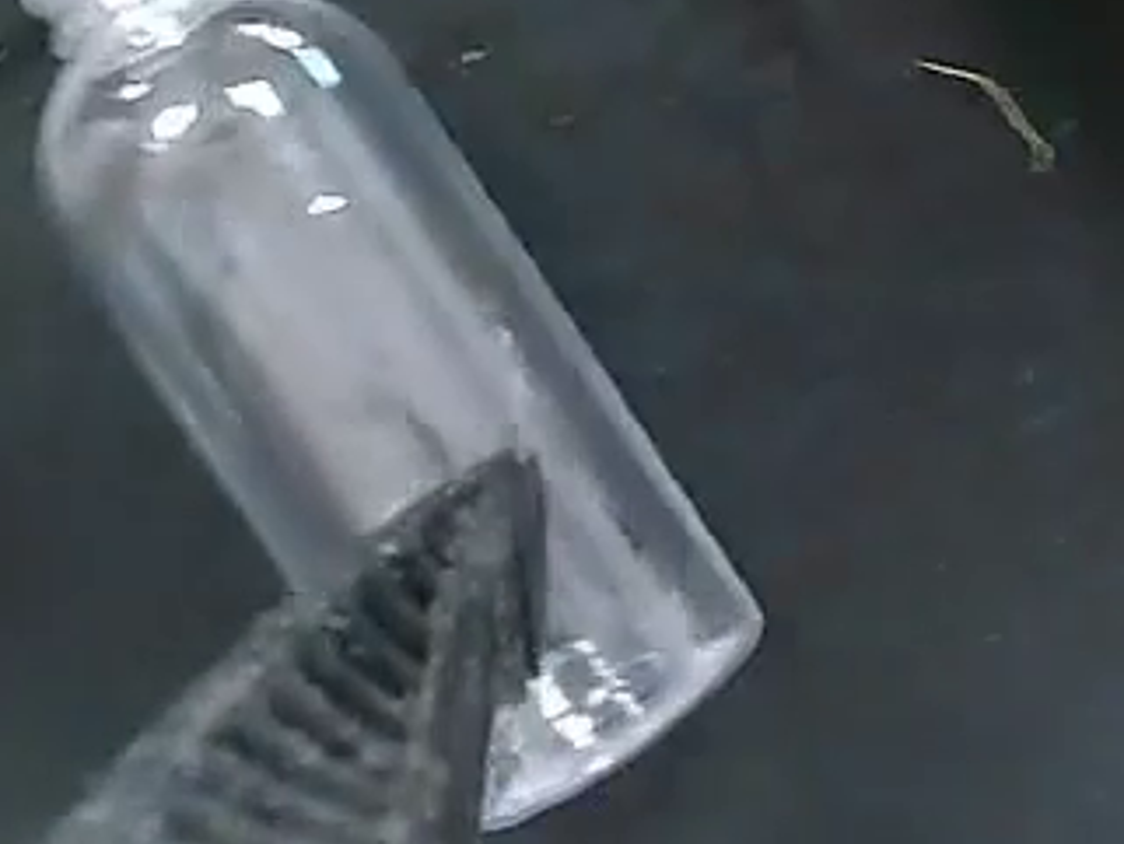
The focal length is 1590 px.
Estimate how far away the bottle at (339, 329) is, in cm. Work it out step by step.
True size ≈ 4.6 cm
Edge pixels: (185, 432), (503, 221)
Size in pixels = √((503 - 185)² + (432 - 221)²) = 382 px
Depth = focal length × true size / size in pixels = 1590 × 4.6 / 382 = 19.1 cm
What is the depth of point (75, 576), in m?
0.199
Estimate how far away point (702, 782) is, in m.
0.207
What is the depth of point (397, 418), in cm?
18.0
